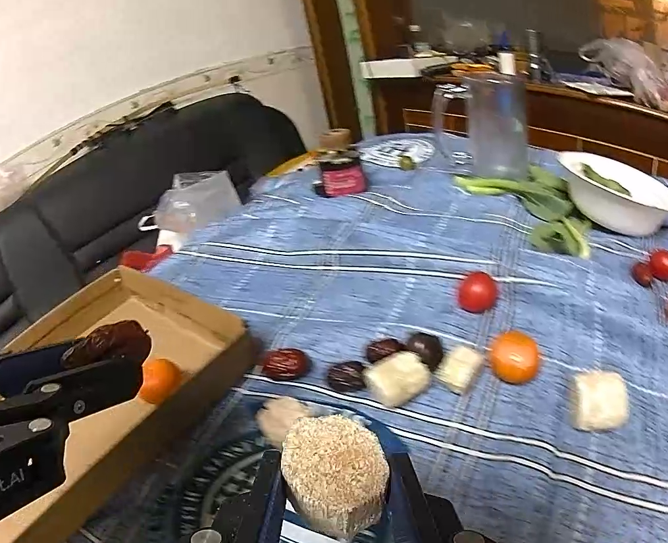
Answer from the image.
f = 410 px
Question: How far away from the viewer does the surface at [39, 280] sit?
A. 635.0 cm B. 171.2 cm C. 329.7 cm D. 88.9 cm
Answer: D

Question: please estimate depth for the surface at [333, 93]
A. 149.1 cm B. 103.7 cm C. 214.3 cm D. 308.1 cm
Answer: A

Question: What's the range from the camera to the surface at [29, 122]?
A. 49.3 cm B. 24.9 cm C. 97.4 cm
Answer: C

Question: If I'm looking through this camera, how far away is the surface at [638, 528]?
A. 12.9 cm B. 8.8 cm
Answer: A

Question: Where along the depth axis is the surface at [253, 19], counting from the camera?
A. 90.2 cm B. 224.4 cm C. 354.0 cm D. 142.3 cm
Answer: D

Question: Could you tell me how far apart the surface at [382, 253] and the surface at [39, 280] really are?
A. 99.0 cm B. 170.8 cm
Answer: A

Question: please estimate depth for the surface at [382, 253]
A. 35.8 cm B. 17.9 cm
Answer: A

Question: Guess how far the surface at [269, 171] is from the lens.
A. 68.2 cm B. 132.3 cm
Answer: B

